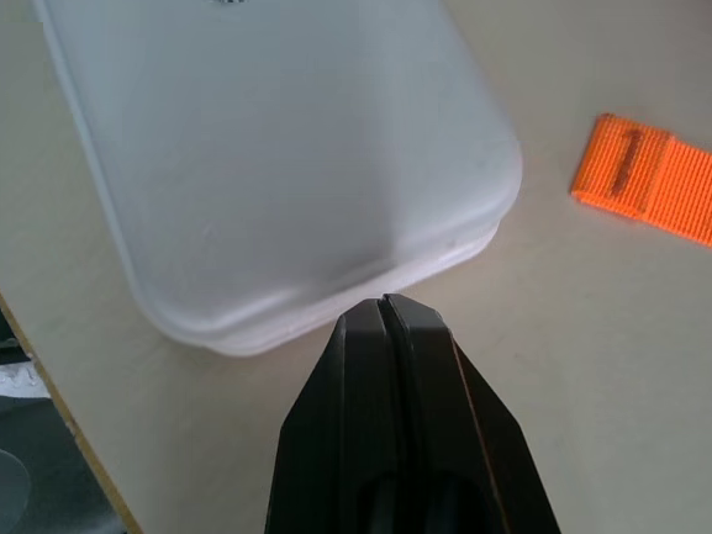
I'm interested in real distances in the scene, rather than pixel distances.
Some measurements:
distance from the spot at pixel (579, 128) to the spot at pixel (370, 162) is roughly 3.0 inches
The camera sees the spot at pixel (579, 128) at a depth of 5.7 inches.
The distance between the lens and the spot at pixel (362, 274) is 3.9 inches.
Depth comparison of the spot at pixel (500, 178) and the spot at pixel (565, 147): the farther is the spot at pixel (565, 147).
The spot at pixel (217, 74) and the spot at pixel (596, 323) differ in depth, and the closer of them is the spot at pixel (217, 74).
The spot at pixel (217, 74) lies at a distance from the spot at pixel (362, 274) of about 2.1 inches.
